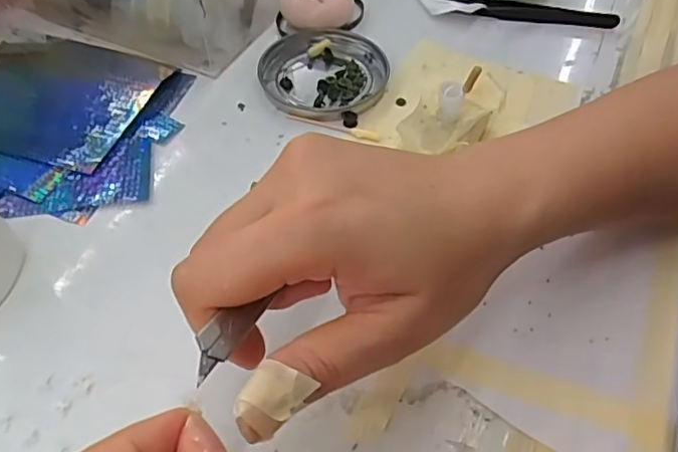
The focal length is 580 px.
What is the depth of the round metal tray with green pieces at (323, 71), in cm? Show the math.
Opposite edges: (257, 76), (389, 76)
Actual size ≈ 8.3 cm
Apparent size = 389 − 257 = 132 px
Distance from the camera = focal length × actual size ÷ apparent size = 580 × 8.3 ÷ 132 = 36.5 cm
